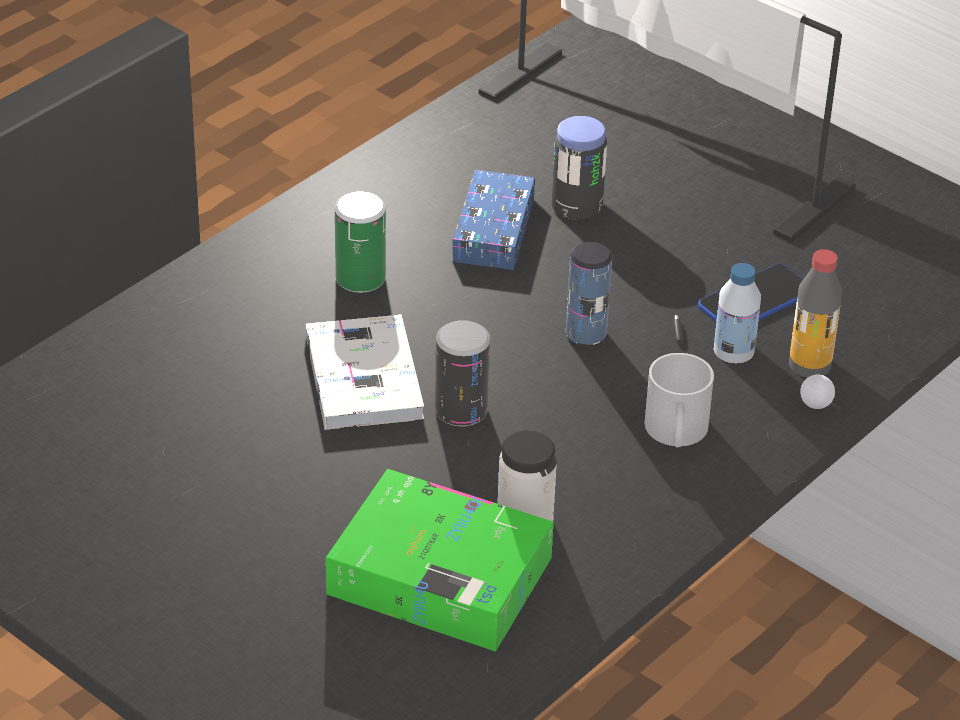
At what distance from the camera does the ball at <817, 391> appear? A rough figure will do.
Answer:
3.2 meters
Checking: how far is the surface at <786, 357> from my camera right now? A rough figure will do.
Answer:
3.3 meters
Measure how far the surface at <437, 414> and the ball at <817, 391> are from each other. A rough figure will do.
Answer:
0.5 meters
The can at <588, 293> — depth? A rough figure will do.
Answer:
3.2 meters
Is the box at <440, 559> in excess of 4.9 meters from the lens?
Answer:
No
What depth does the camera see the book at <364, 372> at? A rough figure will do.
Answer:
3.2 meters
